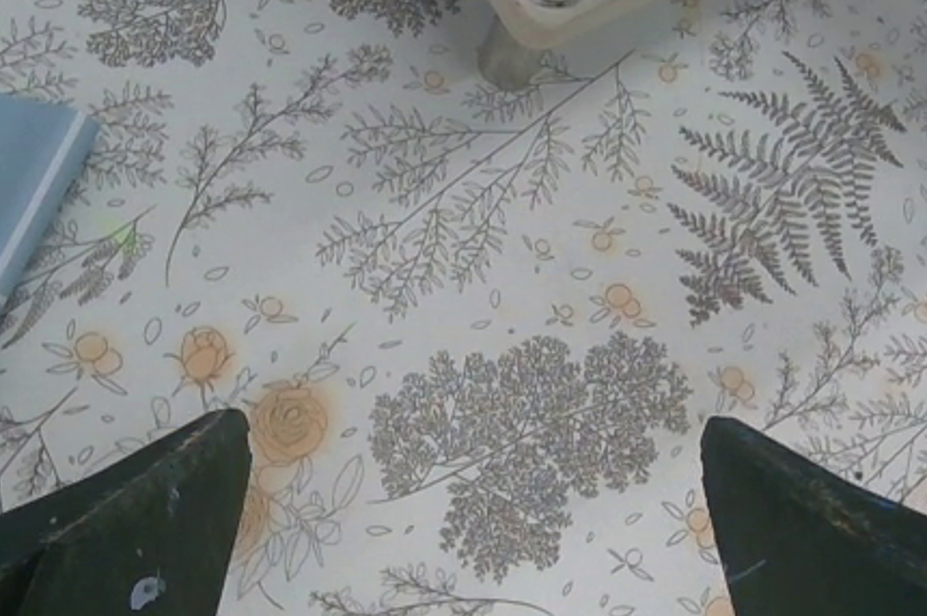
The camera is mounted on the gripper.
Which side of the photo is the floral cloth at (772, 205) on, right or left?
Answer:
Right.
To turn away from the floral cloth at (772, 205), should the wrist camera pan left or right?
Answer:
Left.
